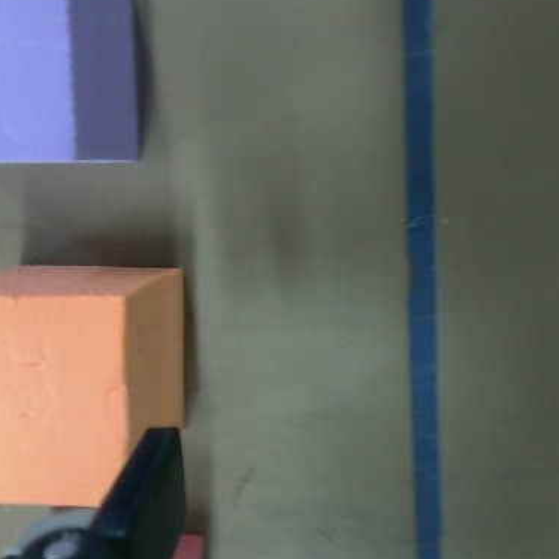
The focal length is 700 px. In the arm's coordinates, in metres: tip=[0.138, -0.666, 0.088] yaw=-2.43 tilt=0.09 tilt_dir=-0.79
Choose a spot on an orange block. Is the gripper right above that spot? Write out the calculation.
Orange block: pixel (54, 362)
Spot straight below the gripper: (380, 350)
Error right in the picture ≈ -0.091 m
Error up in the picture ≈ 0.011 m
Picture right, in the arm's axes = (cos(yaw), sin(yaw)) = (cos(-2.43), sin(-2.43)) = (-0.757, -0.653)
Picture up, in the arm's axes = (-sin(yaw), cos(yaw)) = (0.653, -0.757)
Move = error right × picture right + error up × picture up = -0.091 × (-0.757, -0.653) + 0.011 × (0.653, -0.757) = (0.076, 0.051) m
Goal = tip + move = (0.138, -0.666) + (0.076, 0.051) = (0.214, -0.615) m
Length of the move = √(0.076² + 0.051²) = 0.092 m
Lined up (within 0.02 m)? 0.092 ≥ 0.02, so no
